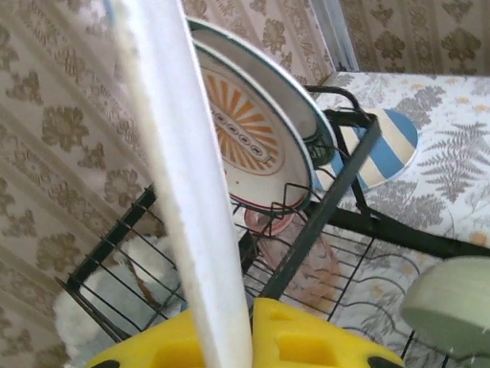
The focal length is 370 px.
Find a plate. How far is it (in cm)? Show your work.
Pixel: (289, 94)
Endpoints: (213, 25), (334, 153)
Span in the image = sqrt((334 - 213)**2 + (153 - 25)**2) = 176 px
Physical span ~ 13.8 cm
Depth = focal length * physical span / span in the image = 370 * 13.8 / 176 = 29.0 cm
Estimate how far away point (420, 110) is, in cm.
64.8
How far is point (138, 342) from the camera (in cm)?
7.0
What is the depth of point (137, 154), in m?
0.62
